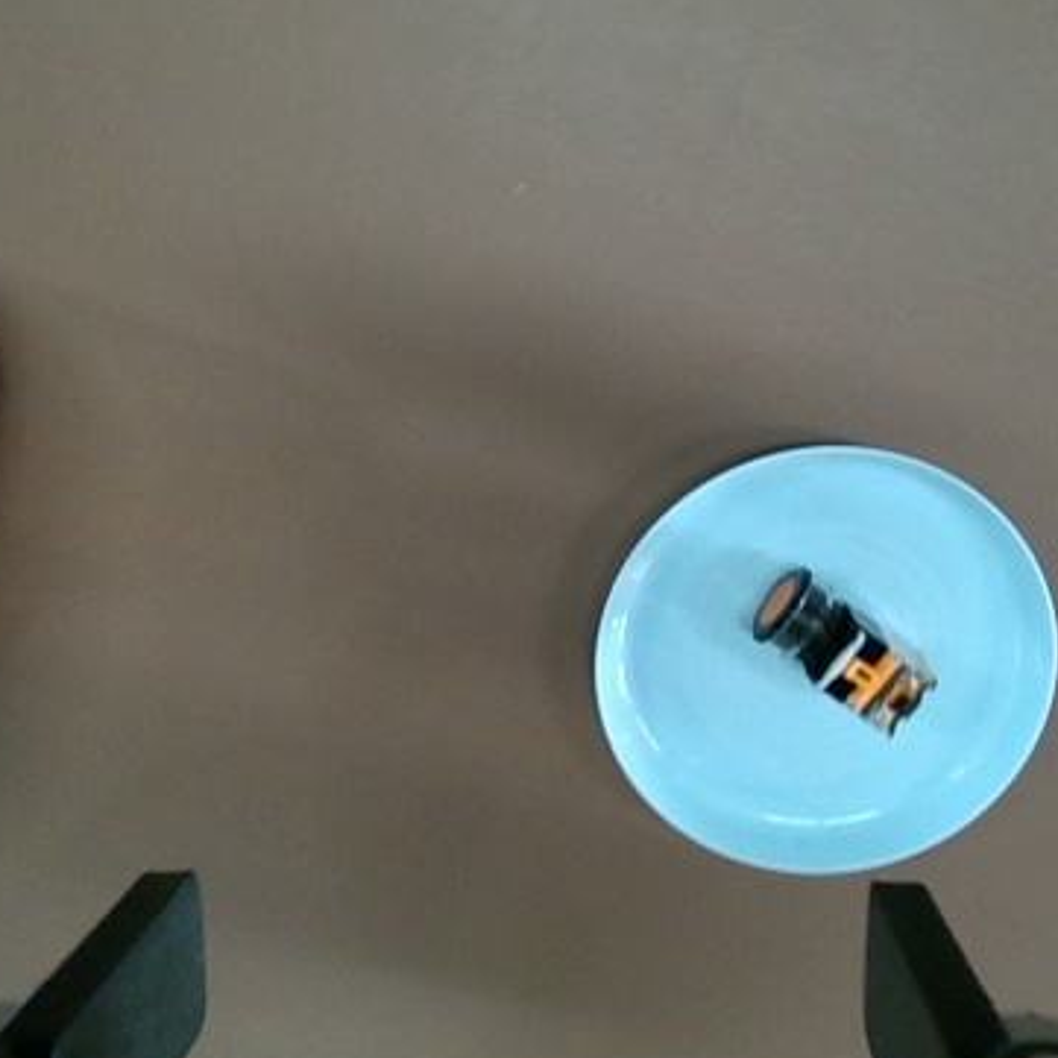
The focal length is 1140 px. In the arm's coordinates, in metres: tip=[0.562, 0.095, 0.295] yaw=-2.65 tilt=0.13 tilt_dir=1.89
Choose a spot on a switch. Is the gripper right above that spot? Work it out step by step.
Switch: pixel (839, 652)
Spot straight below the gripper: (601, 471)
Offset right in the image ≈ 0.090 m
Offset up in the image ≈ -0.063 m
Image right, in the arm's axes = (cos(yaw), sin(yaw)) = (cos(-2.65), sin(-2.65)) = (-0.882, -0.472)
Image up, in the arm's axes = (-sin(yaw), cos(yaw)) = (0.472, -0.882)
Move = offset right · image right + offset up · image up = 0.090 · (-0.882, -0.472) + (-0.063) · (0.472, -0.882) = (-0.109, 0.013) m
New position = tip + move = (0.562, 0.095) + (-0.109, 0.013) = (0.453, 0.108) m
Length of the move = √((-0.109)² + 0.013²) = 0.110 m
Lined up (within 0.02 m)? 0.110 ≥ 0.02, so no
